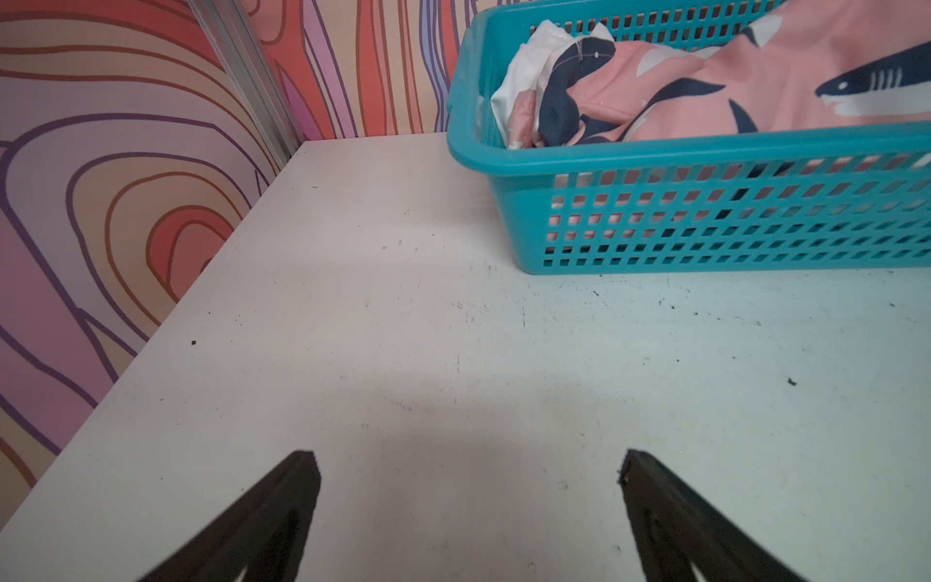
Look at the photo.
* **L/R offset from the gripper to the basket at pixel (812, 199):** 18 cm to the right
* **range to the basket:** 17 cm
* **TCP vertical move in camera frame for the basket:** up
